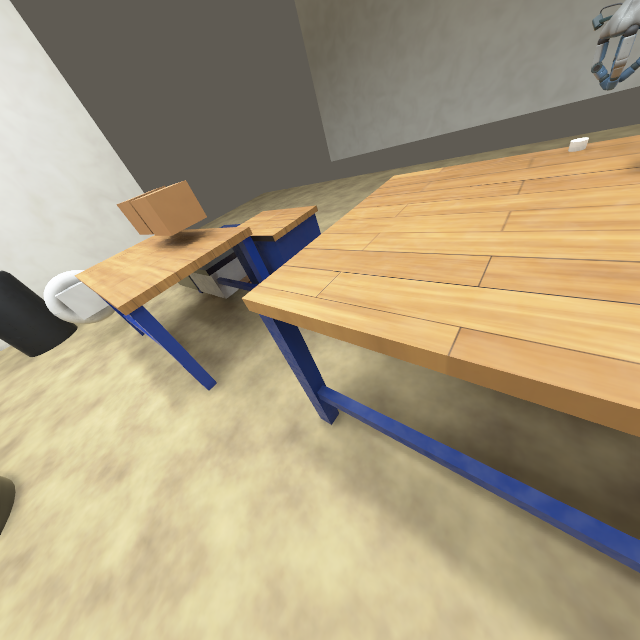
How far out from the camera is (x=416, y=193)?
3.196ft

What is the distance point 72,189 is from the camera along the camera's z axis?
142.59 inches

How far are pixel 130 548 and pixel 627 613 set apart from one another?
1648 millimetres

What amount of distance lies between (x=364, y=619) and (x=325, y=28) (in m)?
9.499

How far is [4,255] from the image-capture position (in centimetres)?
328.0

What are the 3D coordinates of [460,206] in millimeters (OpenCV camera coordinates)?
(450, -364, 765)

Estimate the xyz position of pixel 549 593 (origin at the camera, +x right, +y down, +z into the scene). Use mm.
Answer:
(617, 735, 642)

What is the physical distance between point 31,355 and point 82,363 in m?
1.193

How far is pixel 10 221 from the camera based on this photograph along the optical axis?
3258mm

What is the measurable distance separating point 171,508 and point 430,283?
1441mm

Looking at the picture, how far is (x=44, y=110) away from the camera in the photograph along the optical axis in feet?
10.752

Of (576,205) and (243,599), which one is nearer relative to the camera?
(576,205)

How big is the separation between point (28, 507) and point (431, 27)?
28.685ft

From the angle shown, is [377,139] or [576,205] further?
[377,139]

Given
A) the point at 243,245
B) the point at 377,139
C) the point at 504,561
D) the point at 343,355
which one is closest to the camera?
the point at 504,561

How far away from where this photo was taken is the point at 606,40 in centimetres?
63.5

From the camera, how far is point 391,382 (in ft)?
4.088

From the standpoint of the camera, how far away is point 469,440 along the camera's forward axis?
954 mm

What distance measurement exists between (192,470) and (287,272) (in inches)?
45.04

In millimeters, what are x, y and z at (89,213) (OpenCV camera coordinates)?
(-3680, -1700, 3812)

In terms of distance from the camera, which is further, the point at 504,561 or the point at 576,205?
the point at 504,561

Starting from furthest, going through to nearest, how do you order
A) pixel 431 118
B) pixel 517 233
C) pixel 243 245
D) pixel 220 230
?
1. pixel 431 118
2. pixel 220 230
3. pixel 243 245
4. pixel 517 233

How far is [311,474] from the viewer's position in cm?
103.1
